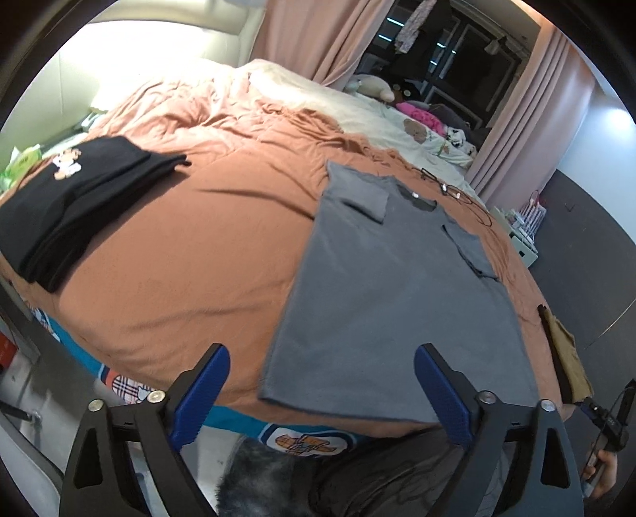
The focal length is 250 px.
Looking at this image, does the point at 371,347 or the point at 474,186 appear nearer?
the point at 371,347

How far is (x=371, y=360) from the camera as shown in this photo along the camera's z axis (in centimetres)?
25.1

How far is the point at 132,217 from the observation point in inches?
10.27

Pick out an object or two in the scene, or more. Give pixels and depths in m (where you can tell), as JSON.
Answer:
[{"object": "orange bedspread", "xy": [191, 255], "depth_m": 0.263}, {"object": "folded black garment", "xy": [76, 203]}, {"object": "grey T-shirt", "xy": [398, 286], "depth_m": 0.358}]

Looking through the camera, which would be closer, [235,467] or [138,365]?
[138,365]

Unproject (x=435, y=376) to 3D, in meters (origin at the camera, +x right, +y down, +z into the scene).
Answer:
(0.046, 0.040, 0.083)

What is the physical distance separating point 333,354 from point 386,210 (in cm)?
41.3

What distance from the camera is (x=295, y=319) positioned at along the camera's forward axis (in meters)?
0.248

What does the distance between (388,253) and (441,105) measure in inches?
71.25

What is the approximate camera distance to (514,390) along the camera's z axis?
0.930 ft

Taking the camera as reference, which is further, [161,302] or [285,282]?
[285,282]

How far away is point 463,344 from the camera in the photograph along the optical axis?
32.4 cm

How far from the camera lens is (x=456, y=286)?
43.4 centimetres

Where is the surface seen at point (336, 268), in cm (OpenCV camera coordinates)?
(2.3, -0.9, 33.5)

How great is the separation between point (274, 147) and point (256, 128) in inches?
5.06

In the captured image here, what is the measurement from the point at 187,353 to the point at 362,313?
203mm

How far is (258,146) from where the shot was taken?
0.571 metres

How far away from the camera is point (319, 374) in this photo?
21.6 centimetres
